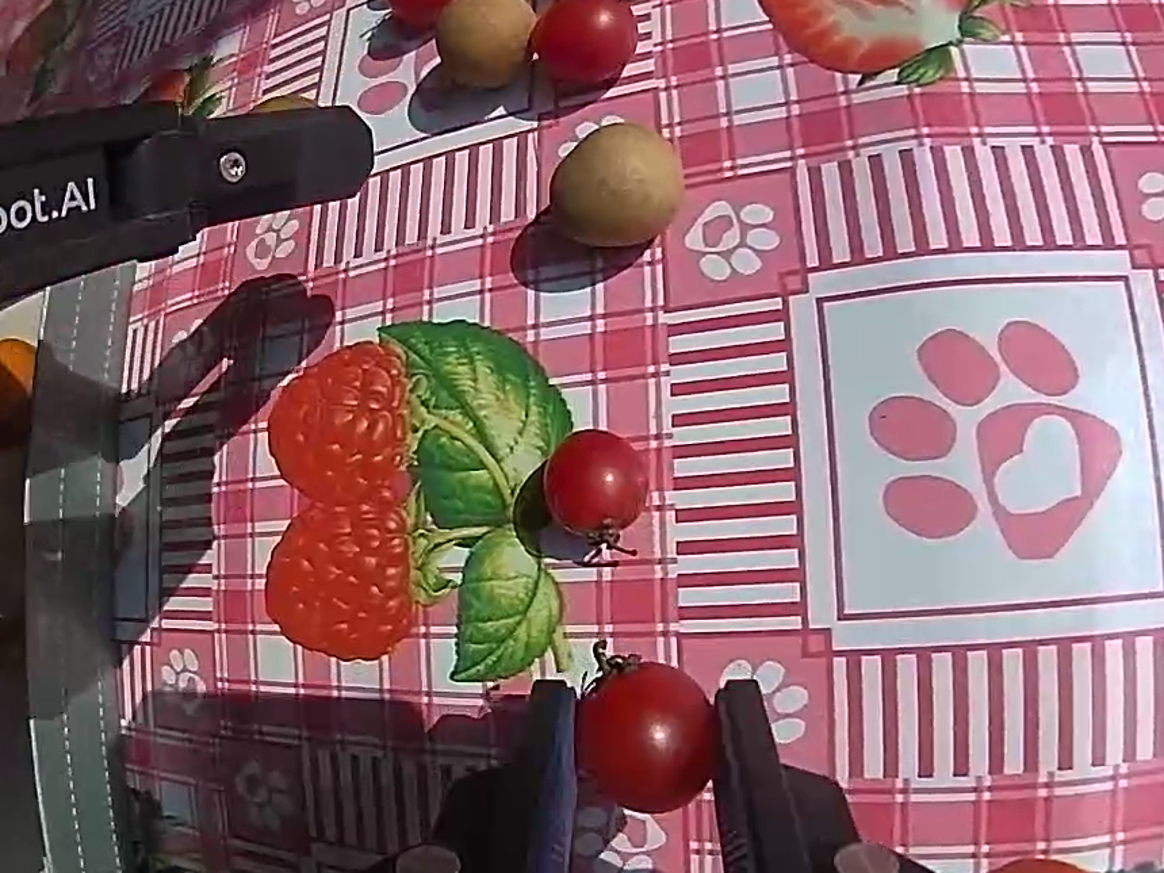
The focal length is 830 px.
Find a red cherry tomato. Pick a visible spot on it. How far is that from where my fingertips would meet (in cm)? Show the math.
Where the fingertips would meet: at (647, 726), depth ≈ 12.9 cm
Red cherry tomato: at (648, 732), depth ≈ 11.0 cm
Forward = object depth - fingertip depth = 11.0 - 12.9 = -1.9 cm
Right of the fingertips ≈ 0.0 cm
Down from the fingertips ≈ -0.5 cm
Straight-line distance = √(forward² + right² + down²) = √((-1.9)² + 0.0² + (-0.5)²) = 2.0 cm
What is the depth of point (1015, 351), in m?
0.147
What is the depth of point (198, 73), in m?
0.240
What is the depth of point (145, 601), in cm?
21.6
